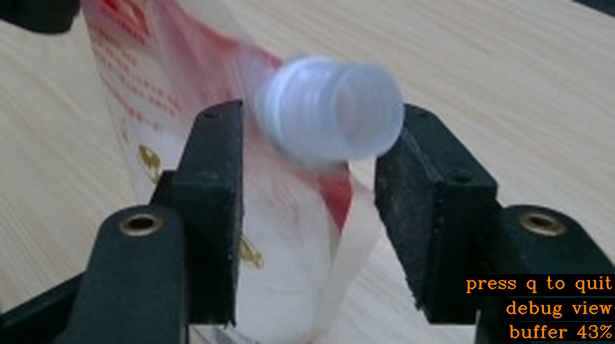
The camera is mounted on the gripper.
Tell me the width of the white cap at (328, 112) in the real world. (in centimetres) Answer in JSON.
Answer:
{"answer_cm": 1.6}
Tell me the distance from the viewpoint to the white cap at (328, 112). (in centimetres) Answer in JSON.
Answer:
{"answer_cm": 7.4}
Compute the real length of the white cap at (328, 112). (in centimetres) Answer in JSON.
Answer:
{"answer_cm": 2.3}
